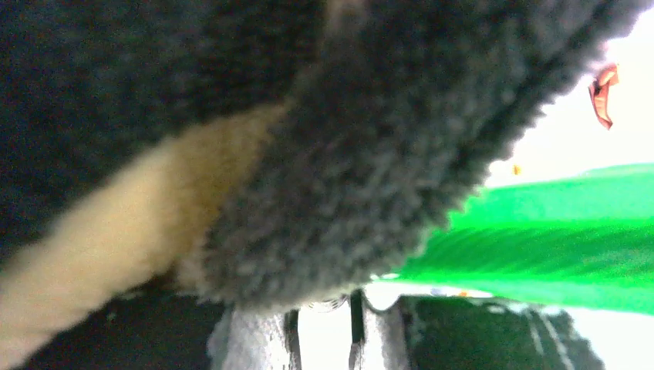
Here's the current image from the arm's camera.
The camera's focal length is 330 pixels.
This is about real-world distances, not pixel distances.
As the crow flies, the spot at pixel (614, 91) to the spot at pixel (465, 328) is 0.864 m.
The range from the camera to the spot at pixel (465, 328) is 0.032 m.
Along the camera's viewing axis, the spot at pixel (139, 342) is 0.031 m out.
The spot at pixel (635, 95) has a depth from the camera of 0.654 m.
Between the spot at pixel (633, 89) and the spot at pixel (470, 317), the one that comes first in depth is the spot at pixel (470, 317).
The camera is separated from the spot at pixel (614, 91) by 0.663 m.
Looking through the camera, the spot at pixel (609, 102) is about 0.691 m away.
